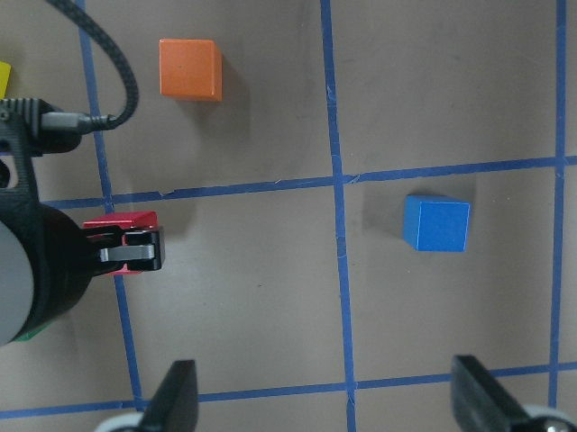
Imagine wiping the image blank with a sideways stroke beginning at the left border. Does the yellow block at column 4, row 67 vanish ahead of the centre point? Yes
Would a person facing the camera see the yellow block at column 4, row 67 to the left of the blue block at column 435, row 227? No
